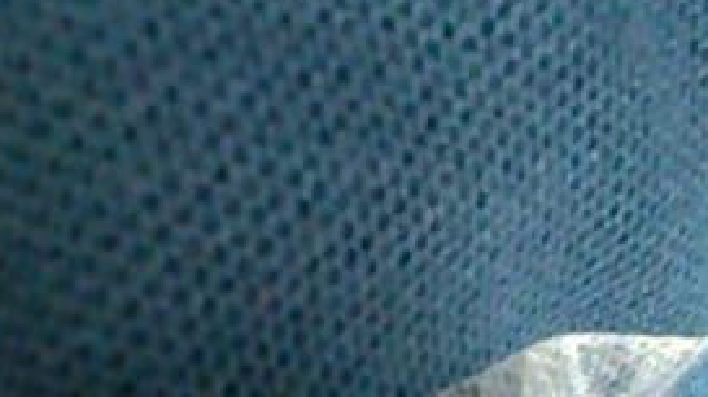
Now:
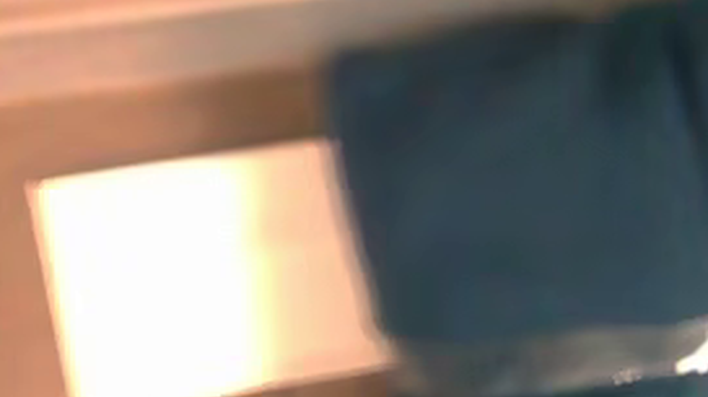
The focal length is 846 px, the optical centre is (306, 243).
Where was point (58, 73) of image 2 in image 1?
out of view
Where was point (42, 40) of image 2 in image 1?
out of view
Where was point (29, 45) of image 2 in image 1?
out of view
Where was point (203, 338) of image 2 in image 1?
out of view
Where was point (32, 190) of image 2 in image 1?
out of view
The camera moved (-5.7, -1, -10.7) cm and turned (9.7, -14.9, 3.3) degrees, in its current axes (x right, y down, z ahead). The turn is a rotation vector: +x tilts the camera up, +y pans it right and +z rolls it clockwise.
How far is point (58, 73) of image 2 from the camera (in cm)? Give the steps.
In image 1: out of view, so can't triangulate
Depth by eye ~ 24.7 cm
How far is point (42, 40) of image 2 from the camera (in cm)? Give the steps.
In image 1: out of view, so can't triangulate
Depth by eye ~ 24.6 cm
